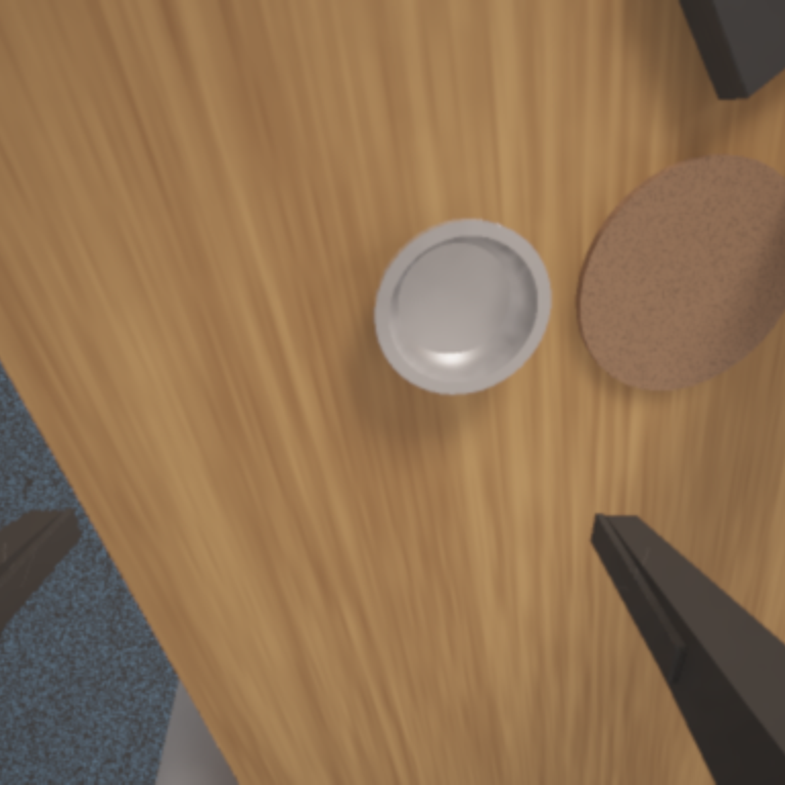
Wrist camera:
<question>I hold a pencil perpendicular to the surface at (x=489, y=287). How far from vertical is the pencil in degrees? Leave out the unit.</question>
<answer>0</answer>
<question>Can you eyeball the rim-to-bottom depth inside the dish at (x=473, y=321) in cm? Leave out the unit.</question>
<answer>1.4</answer>
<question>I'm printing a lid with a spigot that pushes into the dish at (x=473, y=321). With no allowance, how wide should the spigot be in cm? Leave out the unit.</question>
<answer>5.2</answer>
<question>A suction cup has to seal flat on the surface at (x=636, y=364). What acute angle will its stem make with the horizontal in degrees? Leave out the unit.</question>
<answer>90</answer>
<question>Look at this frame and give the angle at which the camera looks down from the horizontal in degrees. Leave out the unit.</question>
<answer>62</answer>
